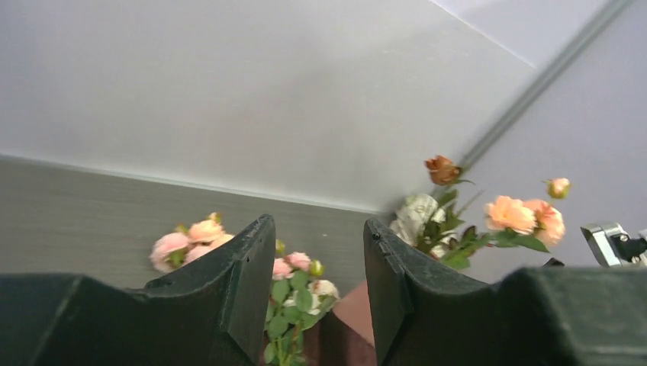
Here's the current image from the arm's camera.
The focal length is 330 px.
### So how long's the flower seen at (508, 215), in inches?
2.7

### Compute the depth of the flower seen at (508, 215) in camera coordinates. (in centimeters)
48.8

